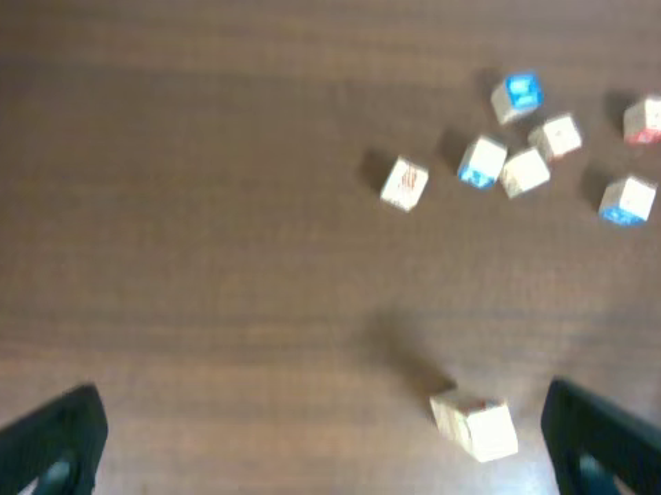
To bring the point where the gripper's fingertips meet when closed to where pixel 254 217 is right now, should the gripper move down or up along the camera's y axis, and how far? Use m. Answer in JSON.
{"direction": "up", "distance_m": 0.061}

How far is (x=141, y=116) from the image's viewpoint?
420 mm

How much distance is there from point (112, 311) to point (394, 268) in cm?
25.4

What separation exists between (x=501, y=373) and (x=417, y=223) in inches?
6.20

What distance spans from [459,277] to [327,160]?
0.547ft

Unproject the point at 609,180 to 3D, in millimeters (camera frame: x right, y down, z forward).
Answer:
(281, -67, 449)

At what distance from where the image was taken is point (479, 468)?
39.3cm

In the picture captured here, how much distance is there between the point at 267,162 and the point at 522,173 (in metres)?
0.235

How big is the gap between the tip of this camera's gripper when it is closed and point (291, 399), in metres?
0.312

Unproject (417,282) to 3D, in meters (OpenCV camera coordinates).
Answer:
(0.081, 0.032, 0.415)

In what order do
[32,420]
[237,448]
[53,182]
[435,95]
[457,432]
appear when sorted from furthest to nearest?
1. [435,95]
2. [53,182]
3. [237,448]
4. [457,432]
5. [32,420]

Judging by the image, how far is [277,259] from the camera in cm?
40.8

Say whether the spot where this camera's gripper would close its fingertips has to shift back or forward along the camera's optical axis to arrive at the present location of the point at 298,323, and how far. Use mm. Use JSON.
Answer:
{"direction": "forward", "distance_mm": 305}

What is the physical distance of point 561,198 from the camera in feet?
1.448

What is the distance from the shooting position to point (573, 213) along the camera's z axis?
440 millimetres

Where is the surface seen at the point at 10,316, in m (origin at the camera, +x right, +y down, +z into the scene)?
(-0.277, 0.060, 0.380)

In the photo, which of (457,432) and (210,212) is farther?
(210,212)

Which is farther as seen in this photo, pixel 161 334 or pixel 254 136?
pixel 254 136

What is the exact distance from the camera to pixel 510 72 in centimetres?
45.9

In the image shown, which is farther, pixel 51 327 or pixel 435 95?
pixel 435 95

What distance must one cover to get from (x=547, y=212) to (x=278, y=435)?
32.8cm

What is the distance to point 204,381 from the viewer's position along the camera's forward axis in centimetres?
38.5

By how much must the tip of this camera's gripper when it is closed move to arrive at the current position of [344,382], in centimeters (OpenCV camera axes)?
(1.4, 8.6, 30.0)

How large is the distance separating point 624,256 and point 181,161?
0.437 m

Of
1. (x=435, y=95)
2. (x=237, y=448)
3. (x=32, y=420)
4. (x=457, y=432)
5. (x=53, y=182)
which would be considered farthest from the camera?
(x=435, y=95)

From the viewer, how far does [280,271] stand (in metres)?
0.407

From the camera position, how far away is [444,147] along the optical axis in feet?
1.443
